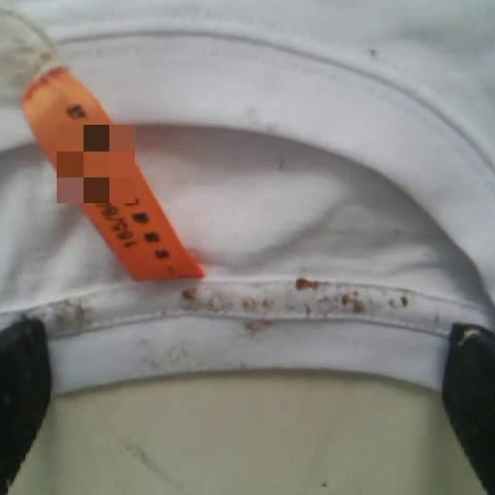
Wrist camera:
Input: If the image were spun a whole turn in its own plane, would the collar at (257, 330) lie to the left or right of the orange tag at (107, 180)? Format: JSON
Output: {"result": "right"}
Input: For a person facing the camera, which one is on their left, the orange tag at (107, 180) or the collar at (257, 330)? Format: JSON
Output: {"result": "the collar"}
